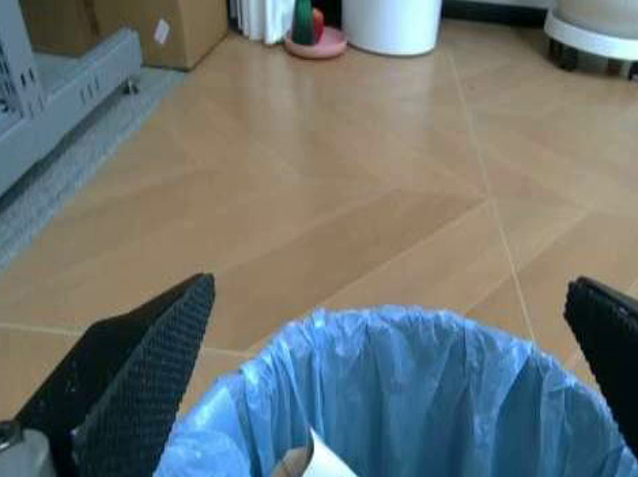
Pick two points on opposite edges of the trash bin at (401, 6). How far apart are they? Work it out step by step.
Actual size ≈ 32.5 cm
Edge pixels: (343, 6), (440, 6)
Size in the image = 440 - 343 = 97 px
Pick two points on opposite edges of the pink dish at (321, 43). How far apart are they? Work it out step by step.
Actual size ≈ 20.6 cm
Edge pixels: (285, 50), (344, 39)
Size in the image = √((344 - 285)² + (50 - 39)²) = 60 px
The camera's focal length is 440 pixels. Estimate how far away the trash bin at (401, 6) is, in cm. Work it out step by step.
Depth = focal length · actual size / size in the image = 440 · 32.5 / 97 = 147.4 cm
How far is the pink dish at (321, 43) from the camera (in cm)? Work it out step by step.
Depth = focal length · actual size / size in the image = 440 · 20.6 / 60 = 151.1 cm
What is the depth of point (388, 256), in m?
0.755
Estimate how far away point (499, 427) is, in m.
0.261
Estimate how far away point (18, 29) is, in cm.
76.3
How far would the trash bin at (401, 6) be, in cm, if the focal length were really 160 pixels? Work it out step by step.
Depth = focal length · actual size / size in the image = 160 · 32.5 / 97 = 53.6 cm
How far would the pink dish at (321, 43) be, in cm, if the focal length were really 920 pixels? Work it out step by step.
Depth = focal length · actual size / size in the image = 920 · 20.6 / 60 = 315.9 cm
